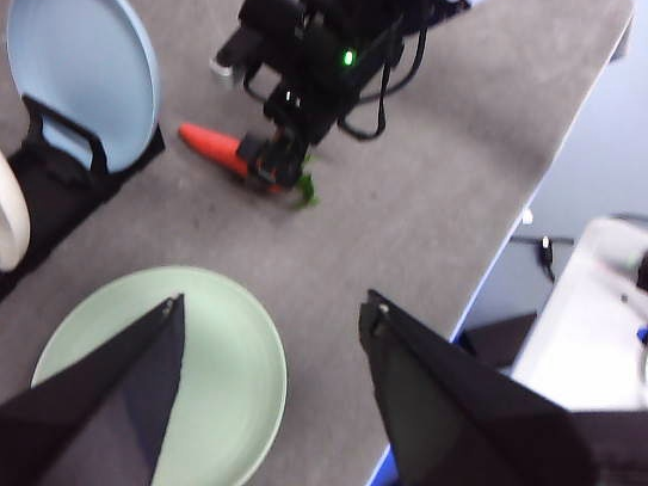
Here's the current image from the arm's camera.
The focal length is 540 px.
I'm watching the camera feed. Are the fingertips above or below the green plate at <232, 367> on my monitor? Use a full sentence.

The fingertips appear above the green plate at <232, 367> in the photo.

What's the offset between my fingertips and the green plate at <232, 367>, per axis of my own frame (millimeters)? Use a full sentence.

Relative to the gripper's fingertips, the green plate at <232, 367> is positioned 36 mm to the left, 217 mm down and 261 mm forward.

